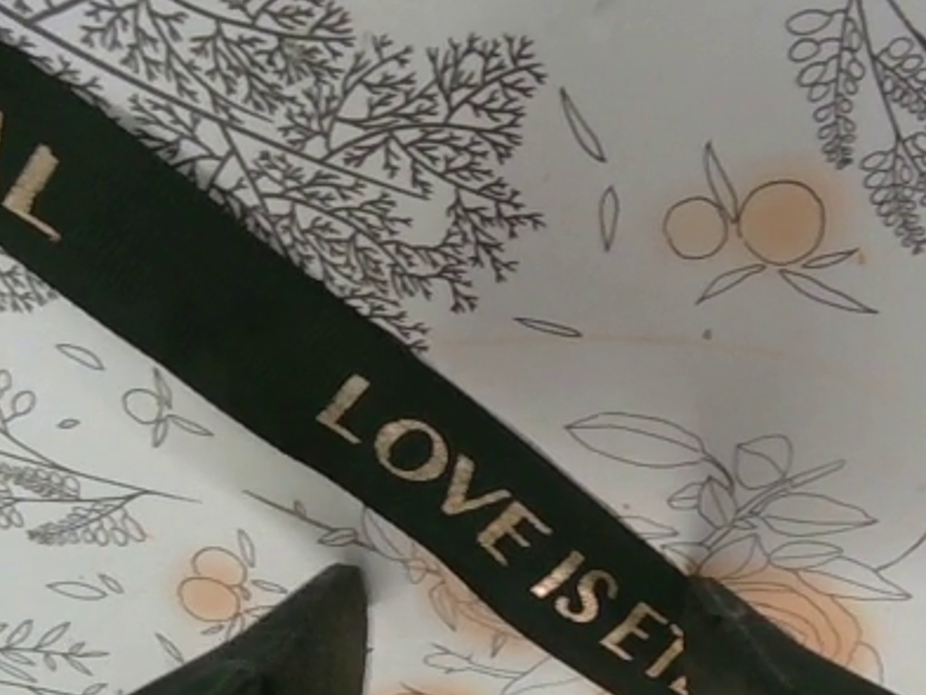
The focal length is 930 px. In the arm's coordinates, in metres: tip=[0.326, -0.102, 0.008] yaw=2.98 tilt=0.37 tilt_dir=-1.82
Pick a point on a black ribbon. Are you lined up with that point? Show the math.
Black ribbon: pixel (22, 154)
Going straight down, the gripper lands at: (521, 584)
Offset right in the image ~ -0.063 m
Offset up in the image ~ 0.069 m
Image right, in the arm's axes = (cos(yaw), sin(yaw)) = (cos(2.98), sin(2.98)) = (-0.987, 0.161)
Image up, in the arm's axes = (-sin(yaw), cos(yaw)) = (-0.161, -0.987)
Move = offset right * image right + offset up * image up = -0.063 * (-0.987, 0.161) + 0.069 * (-0.161, -0.987) = (0.051, -0.078) m
New position = tip + move = (0.326, -0.102) + (0.051, -0.078) = (0.377, -0.180) m
Distance to move = sqrt(0.051**2 + (-0.078)**2) = 0.093 m
Lined up (within 0.02 m)? 0.093 >= 0.02, so no
